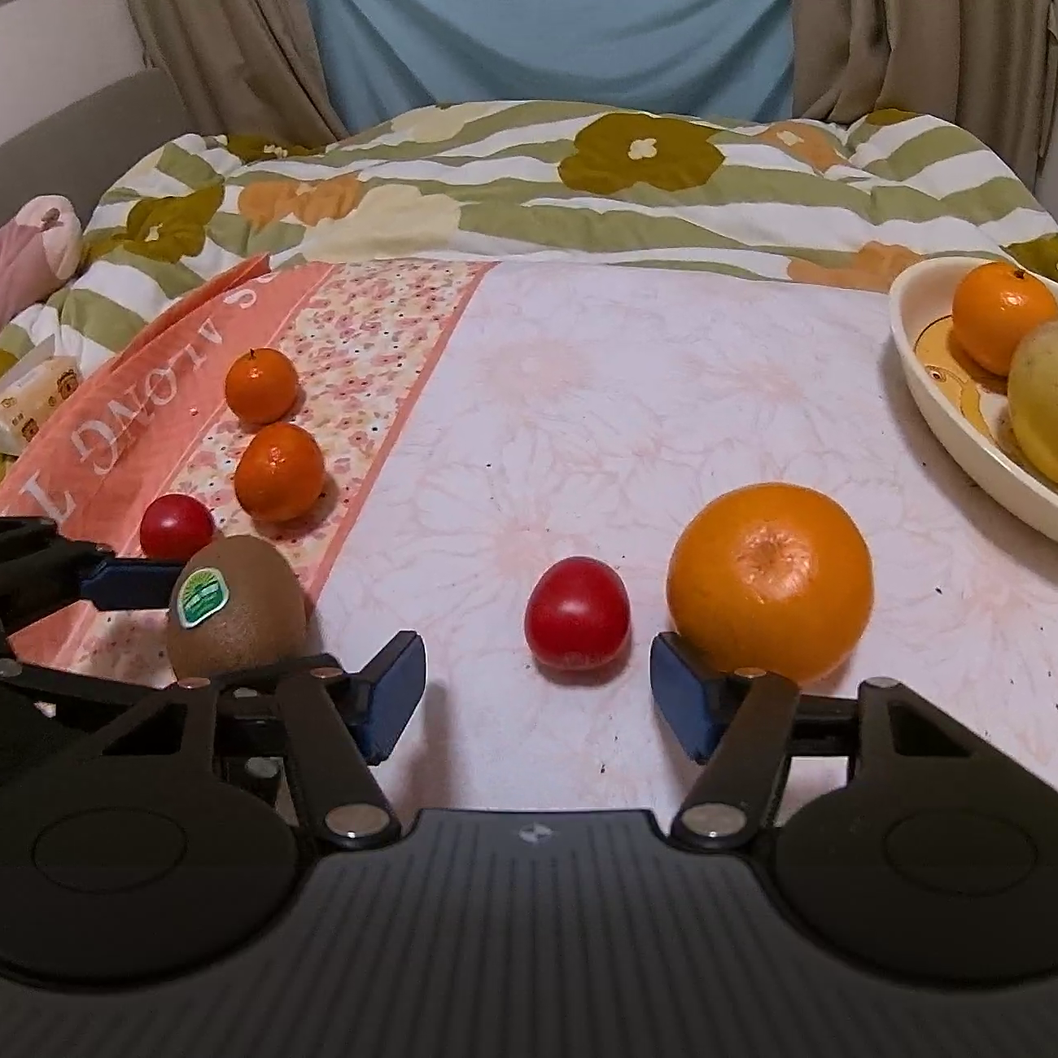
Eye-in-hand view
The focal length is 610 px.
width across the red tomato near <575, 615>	30 mm
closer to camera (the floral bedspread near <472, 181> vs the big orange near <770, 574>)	the big orange
